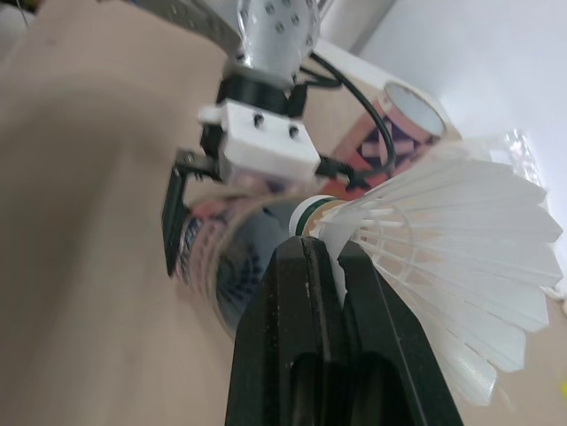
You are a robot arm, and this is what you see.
1. What's the depth of the point at [536, 313] in this frame? (in cm) Leave out the unit.
10.1
2. Depth ordering question: the point at [64, 303] in front of the point at [337, 248] relative to the camera? Return a boolean.
False
3. how far away is the point at [308, 26] from the camera in this shot
(in cm) Leave out the unit.
22.0
4. Give me the depth of the point at [137, 328]. (in cm) Leave out the unit.
22.0
5. What's the camera depth reading for the point at [82, 308]? (in cm) Leave out the unit.
21.2
6. Estimate the distance that separates the point at [137, 328] and the point at [82, 308]. (in cm) Leave out the unit.
3.5
7. distance the point at [308, 26] and the point at [536, 313]
(in cm) Leave out the unit.
19.9
8. Could you estimate how far the point at [162, 353] is from the camera? (in cm) Leave out the unit.
21.9
